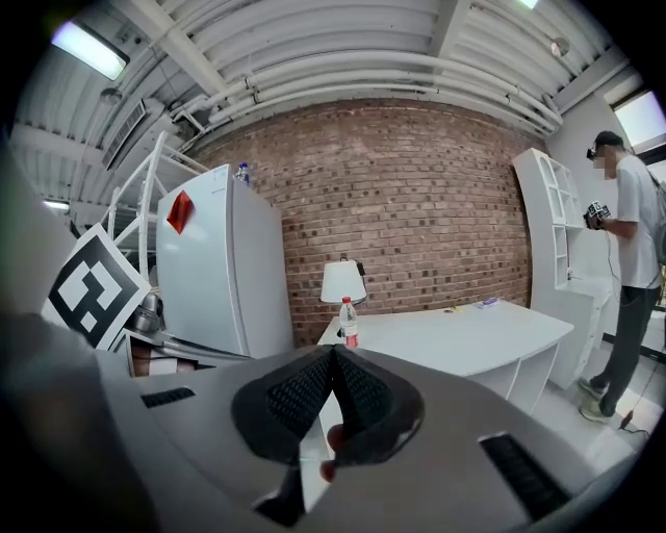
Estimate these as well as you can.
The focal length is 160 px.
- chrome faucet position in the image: not in frame
